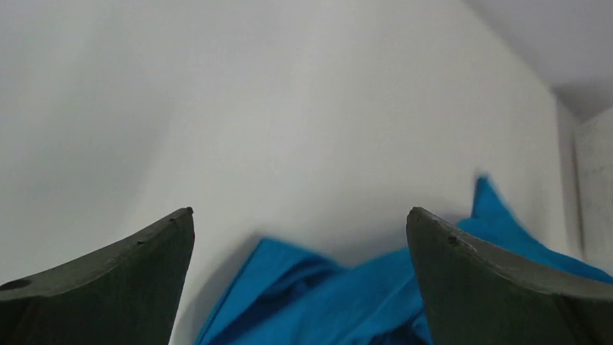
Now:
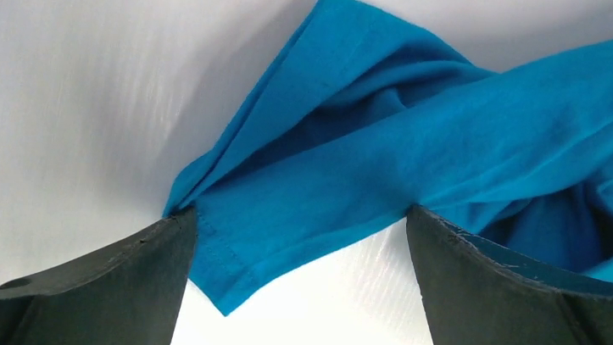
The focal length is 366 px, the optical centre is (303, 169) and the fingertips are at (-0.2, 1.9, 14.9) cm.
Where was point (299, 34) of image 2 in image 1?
[250, 259]
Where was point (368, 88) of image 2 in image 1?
[288, 283]
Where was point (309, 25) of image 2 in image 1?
[254, 254]
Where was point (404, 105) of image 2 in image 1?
[309, 289]
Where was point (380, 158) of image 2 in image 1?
[300, 321]
